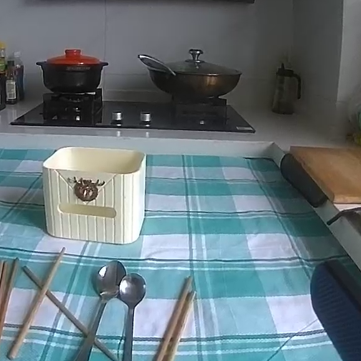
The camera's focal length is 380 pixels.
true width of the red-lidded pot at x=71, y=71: 0.206 m.
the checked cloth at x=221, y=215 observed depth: 0.736 m.
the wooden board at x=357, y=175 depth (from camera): 0.726 m.
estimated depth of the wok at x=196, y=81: 1.189 m.
